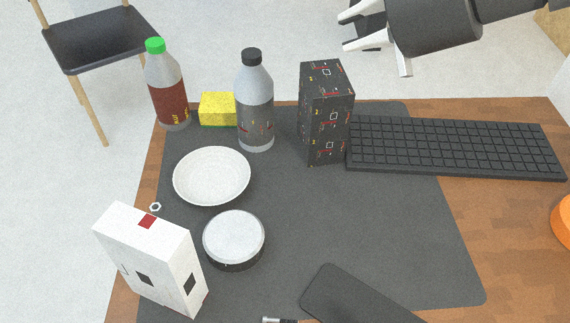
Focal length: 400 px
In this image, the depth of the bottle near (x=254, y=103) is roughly 60.3 centimetres.
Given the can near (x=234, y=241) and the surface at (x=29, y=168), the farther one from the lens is the surface at (x=29, y=168).
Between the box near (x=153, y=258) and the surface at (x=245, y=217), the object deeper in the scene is the surface at (x=245, y=217).
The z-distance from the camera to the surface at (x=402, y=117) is 73.0 centimetres.
